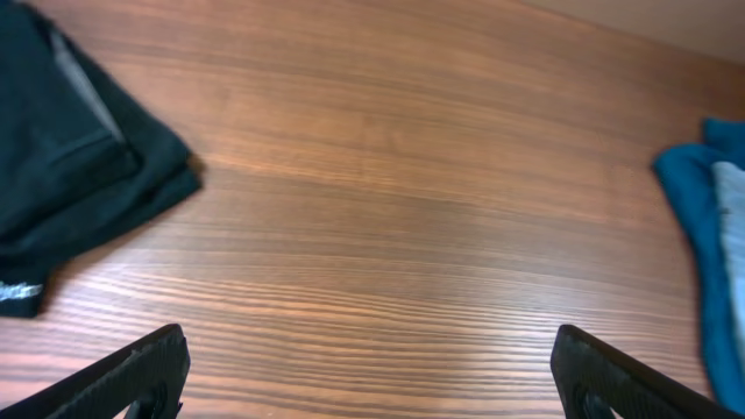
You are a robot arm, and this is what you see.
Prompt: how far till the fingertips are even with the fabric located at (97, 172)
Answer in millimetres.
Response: For the fingertips to be even with the fabric located at (97, 172), the arm must advance 227mm.

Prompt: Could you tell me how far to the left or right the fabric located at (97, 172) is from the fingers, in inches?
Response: Seen from the wrist camera, the fabric located at (97, 172) is offset from the fingertips by 9in to the left.

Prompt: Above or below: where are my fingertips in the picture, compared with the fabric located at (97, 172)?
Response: In the picture, the fingertips are below the fabric located at (97, 172).

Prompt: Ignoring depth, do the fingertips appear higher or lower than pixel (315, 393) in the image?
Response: In the image, the fingertips appear higher than pixel (315, 393).

